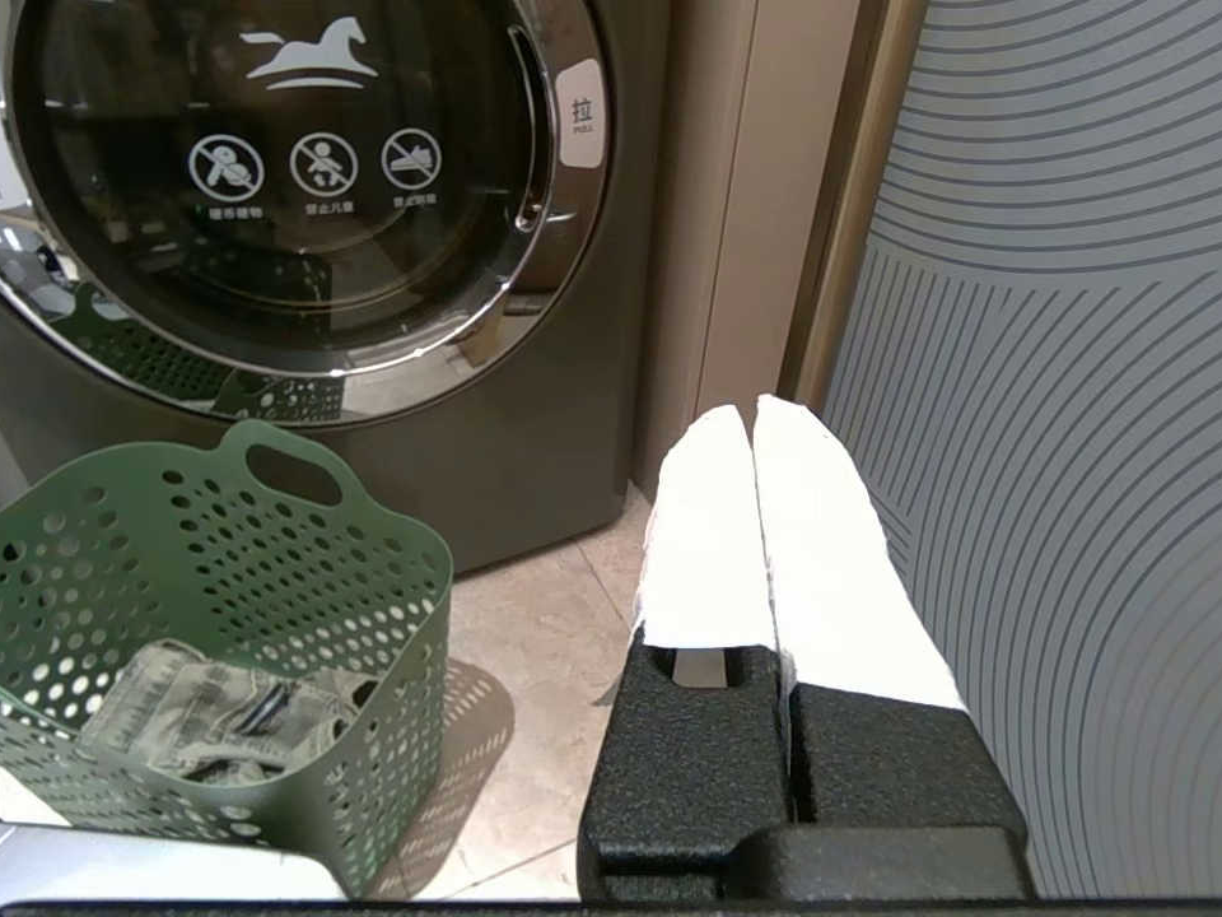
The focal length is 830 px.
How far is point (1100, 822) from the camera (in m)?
0.527
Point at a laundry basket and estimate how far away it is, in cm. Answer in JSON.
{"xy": [181, 562], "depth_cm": 85.5}
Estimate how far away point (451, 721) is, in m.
0.944
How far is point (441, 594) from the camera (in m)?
0.780
